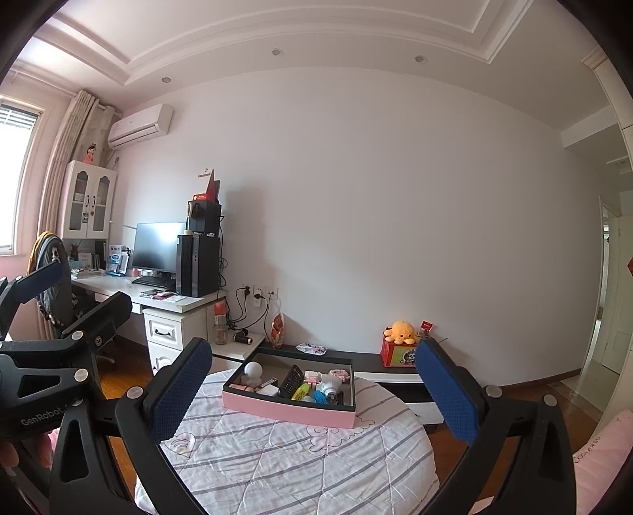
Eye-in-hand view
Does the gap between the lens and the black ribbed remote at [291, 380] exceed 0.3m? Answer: Yes.
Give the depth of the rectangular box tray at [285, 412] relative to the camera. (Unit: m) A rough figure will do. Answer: 0.4
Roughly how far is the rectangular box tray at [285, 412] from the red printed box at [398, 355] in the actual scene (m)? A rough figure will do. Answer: 1.1
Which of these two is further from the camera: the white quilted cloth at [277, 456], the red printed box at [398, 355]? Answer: red printed box
